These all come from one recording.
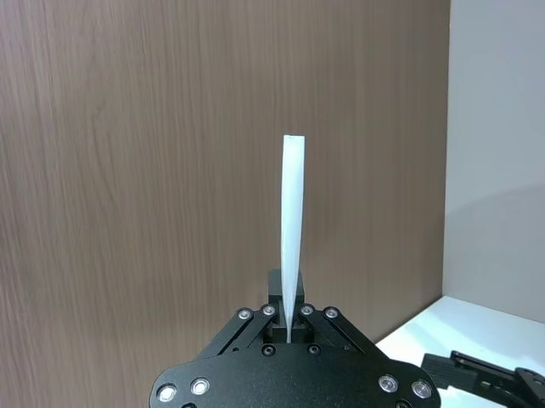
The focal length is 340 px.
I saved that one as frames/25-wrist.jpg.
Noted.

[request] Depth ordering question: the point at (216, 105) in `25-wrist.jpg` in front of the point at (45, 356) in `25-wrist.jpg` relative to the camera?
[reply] nope
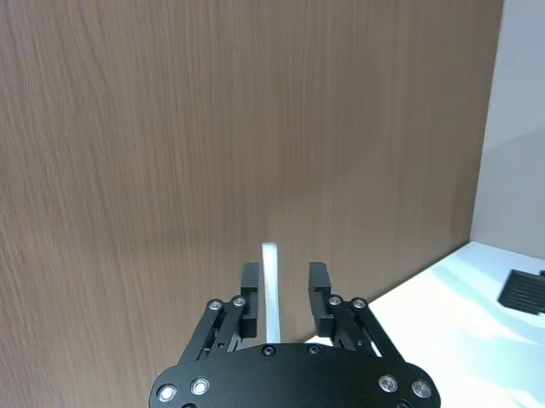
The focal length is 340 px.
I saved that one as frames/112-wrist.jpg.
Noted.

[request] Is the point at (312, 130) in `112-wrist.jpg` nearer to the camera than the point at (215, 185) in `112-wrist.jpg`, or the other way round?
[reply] point at (215, 185) in `112-wrist.jpg`
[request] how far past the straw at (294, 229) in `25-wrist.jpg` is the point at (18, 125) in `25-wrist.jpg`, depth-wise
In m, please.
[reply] 0.091
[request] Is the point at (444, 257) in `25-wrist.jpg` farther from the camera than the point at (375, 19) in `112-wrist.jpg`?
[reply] yep
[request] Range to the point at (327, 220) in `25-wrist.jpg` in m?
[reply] 0.463
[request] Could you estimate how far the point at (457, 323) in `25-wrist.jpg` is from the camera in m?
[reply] 0.634
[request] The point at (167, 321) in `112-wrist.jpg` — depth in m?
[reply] 0.295
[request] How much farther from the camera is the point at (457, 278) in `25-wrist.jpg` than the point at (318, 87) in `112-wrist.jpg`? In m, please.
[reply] 0.365
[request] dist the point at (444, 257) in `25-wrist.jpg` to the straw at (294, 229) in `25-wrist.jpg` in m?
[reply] 0.686
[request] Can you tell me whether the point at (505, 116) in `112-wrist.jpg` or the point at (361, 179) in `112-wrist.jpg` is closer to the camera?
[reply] point at (361, 179) in `112-wrist.jpg`
